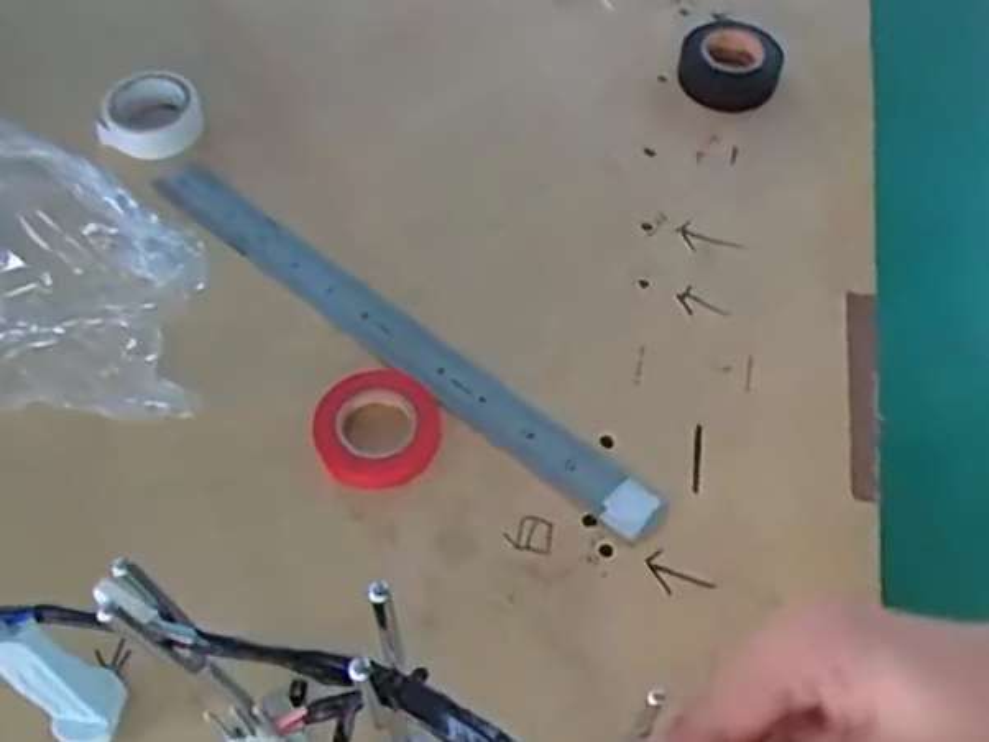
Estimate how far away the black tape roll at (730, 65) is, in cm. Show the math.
Opposite edges: (677, 64), (783, 64)
Real size ~ 6.3 cm
Size in the image = 783 - 677 = 106 px
Focal length ~ 1000 px
Depth = focal length * real size / size in the image = 1000 * 6.3 / 106 = 59.4 cm
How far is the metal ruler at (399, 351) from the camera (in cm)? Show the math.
Opposite edges: (173, 176), (651, 525)
Real size ~ 29.6 cm
Size in the image = sqrt((651 - 173)**2 + (525 - 176)**2) = 592 px
Depth = focal length * real size / size in the image = 1000 * 29.6 / 592 = 50.0 cm
